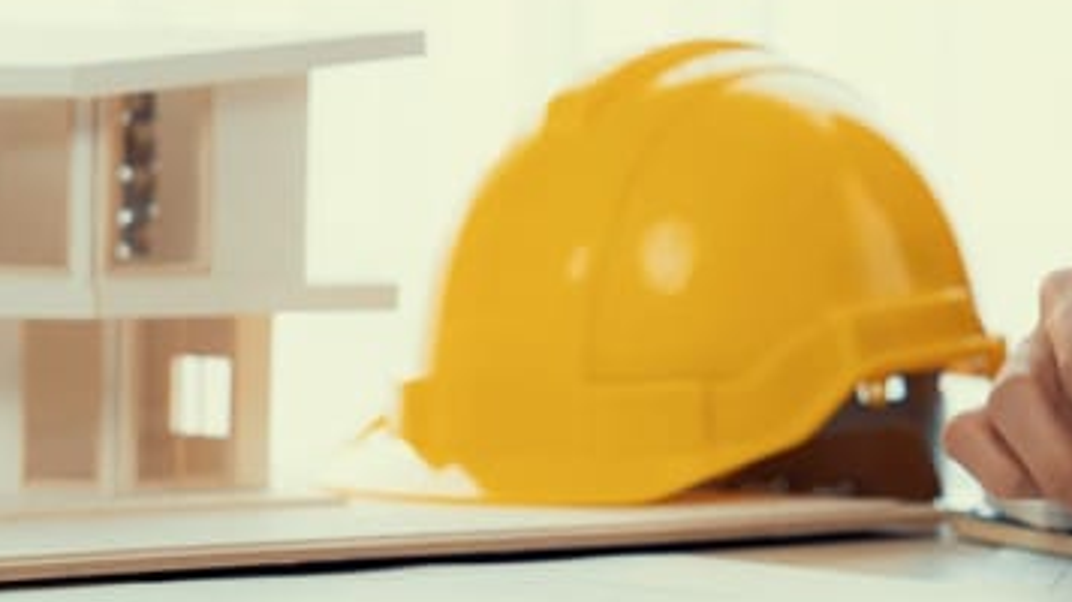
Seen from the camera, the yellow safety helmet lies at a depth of 176 cm.
